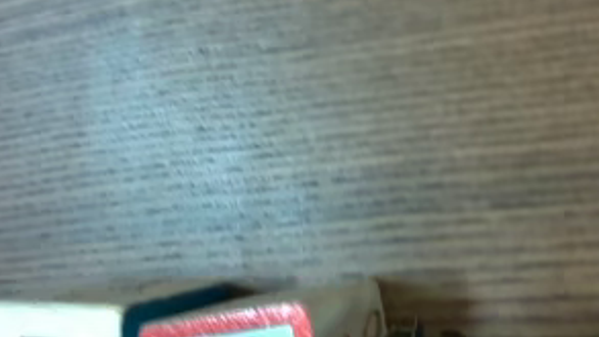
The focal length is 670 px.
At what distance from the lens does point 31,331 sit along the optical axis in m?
0.121

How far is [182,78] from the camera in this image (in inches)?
5.82

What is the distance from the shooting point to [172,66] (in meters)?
0.149

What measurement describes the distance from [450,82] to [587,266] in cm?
4.1

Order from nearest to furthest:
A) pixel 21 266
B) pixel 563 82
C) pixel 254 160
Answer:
pixel 563 82 < pixel 254 160 < pixel 21 266

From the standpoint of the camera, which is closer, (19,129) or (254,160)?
(254,160)

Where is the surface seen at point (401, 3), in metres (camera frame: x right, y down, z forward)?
(0.020, -0.032, 0.127)

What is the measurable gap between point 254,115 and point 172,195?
25mm

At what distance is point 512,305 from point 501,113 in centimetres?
3.5

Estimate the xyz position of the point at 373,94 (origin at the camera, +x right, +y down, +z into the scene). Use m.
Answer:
(0.015, -0.014, 0.128)

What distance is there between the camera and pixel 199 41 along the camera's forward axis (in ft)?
0.481

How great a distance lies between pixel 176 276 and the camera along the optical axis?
146mm

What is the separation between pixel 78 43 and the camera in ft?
0.528

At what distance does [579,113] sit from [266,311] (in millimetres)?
62

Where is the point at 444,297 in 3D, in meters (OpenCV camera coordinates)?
(0.027, 0.024, 0.120)

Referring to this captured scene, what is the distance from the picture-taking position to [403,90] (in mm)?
126

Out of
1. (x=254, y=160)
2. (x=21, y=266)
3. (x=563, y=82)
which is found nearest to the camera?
(x=563, y=82)

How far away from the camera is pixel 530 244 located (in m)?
0.114

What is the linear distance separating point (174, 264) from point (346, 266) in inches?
1.51

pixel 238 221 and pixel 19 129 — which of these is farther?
pixel 19 129

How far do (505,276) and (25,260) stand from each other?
0.108 meters

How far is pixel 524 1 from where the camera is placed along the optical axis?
0.116m
